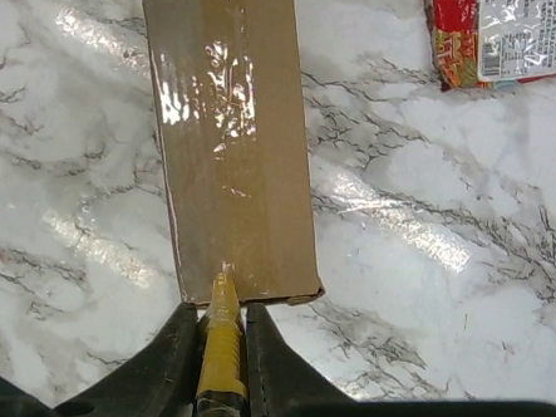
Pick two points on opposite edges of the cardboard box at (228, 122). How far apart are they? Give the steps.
True span ≈ 5.9 cm
Edges: (158, 129), (303, 115)
Span in pixels = √((303 - 158)² + (129 - 115)²) = 146 px
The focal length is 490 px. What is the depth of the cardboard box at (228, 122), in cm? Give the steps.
Depth = focal length × true span / span in pixels = 490 × 5.9 / 146 = 19.8 cm
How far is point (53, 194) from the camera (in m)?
0.396
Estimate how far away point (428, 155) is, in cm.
37.9
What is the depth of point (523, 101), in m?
0.371
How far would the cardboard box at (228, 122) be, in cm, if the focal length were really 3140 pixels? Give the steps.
Depth = focal length × true span / span in pixels = 3140 × 5.9 / 146 = 126.9 cm
